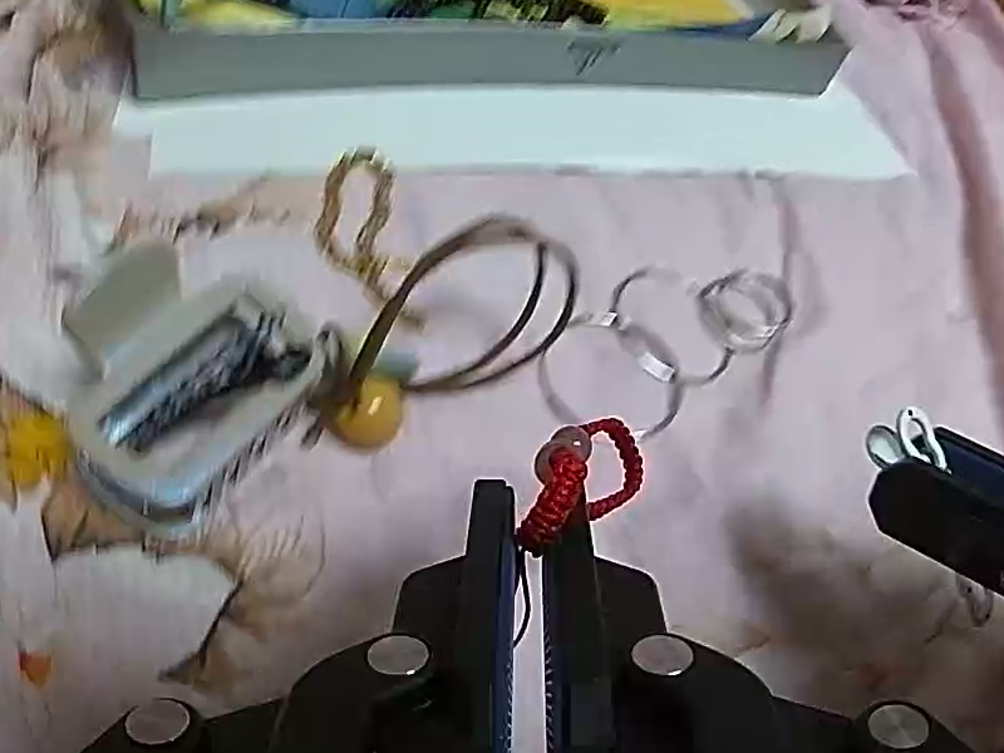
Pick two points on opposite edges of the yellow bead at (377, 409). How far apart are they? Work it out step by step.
Physical span ≈ 2.0 cm
Edges: (342, 441), (402, 389)
Span in pixels = √((402 − 342)² + (441 − 389)²) = 79 px
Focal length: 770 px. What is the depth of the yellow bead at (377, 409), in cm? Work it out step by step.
Distance from the camera = focal length × physical span / span in pixels = 770 × 2.0 / 79 = 19.5 cm
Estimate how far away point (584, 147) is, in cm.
30.2
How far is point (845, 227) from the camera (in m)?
0.318
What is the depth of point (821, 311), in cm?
27.8
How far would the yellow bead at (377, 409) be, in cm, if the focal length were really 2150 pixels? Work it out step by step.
Distance from the camera = focal length × physical span / span in pixels = 2150 × 2.0 / 79 = 54.4 cm
